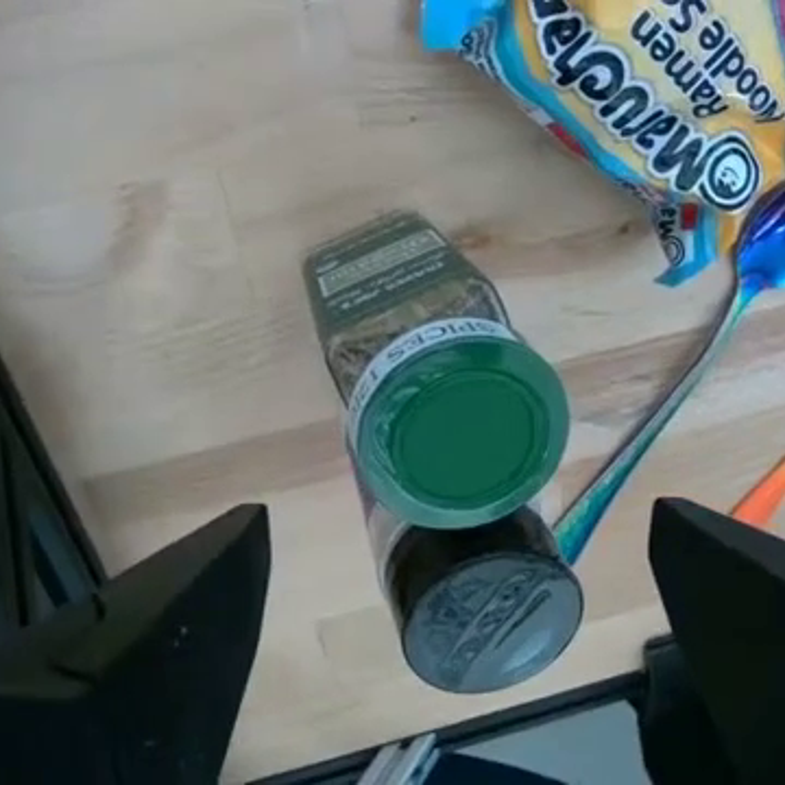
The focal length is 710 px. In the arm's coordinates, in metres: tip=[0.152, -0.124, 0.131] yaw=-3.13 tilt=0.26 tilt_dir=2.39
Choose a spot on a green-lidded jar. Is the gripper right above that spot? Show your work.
Green-lidded jar: pixel (450, 389)
Spot straight below the gripper: (409, 412)
Offset right in the image: about 0.008 m
Offset up in the image: about 0.004 m
Image right, in the arm's axes = (cos(yaw), sin(yaw)) = (cos(-3.13), sin(-3.13)) = (-1.000, -0.012)
Image up, in the arm's axes = (-sin(yaw), cos(yaw)) = (0.012, -1.000)
Move = offset right * image right + offset up * image up = 0.008 * (-1.000, -0.012) + 0.004 * (0.012, -1.000) = (-0.008, -0.004) m
Goal = tip + move = (0.152, -0.124) + (-0.008, -0.004) = (0.144, -0.128) m
Distance to move = sqrt((-0.008)^2 + (-0.004)^2) = 0.009 m
Lined up (within 0.02 m)? 0.009 < 0.02, so yes
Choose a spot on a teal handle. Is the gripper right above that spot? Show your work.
Teal handle: pixel (574, 526)
Spot straight below the gripper: (409, 412)
Offset right in the image: about 0.093 m
Offset up in the image: about -0.124 m
Image right, in the arm's axes = (cos(yaw), sin(yaw)) = (cos(-3.13), sin(-3.13)) = (-1.000, -0.012)
Image up, in the arm's axes = (-sin(yaw), cos(yaw)) = (0.012, -1.000)
Move = offset right * image right + offset up * image up = 0.093 * (-1.000, -0.012) + (-0.124) * (0.012, -1.000) = (-0.094, 0.123) m
Goal = tip + move = (0.152, -0.124) + (-0.094, 0.123) = (0.058, -0.001) m
Distance to move = sqrt((-0.094)^2 + 0.123^2) = 0.155 m
Lined up (within 0.02 m)? 0.155 >= 0.02, so no
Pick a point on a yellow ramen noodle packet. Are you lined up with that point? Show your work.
Yellow ramen noodle packet: pixel (681, 88)
Spot straight below the gripper: (409, 412)
Offset right in the image: about 0.083 m
Offset up in the image: about 0.050 m
Image right, in the arm's axes = (cos(yaw), sin(yaw)) = (cos(-3.13), sin(-3.13)) = (-1.000, -0.012)
Image up, in the arm's axes = (-sin(yaw), cos(yaw)) = (0.012, -1.000)
Move = offset right * image right + offset up * image up = 0.083 * (-1.000, -0.012) + 0.050 * (0.012, -1.000) = (-0.082, -0.051) m
Goal = tip + move = (0.152, -0.124) + (-0.082, -0.051) = (0.070, -0.175) m
Distance to move = sqrt((-0.082)^2 + (-0.051)^2) = 0.097 m
Lined up (within 0.02 m)? 0.097 >= 0.02, so no
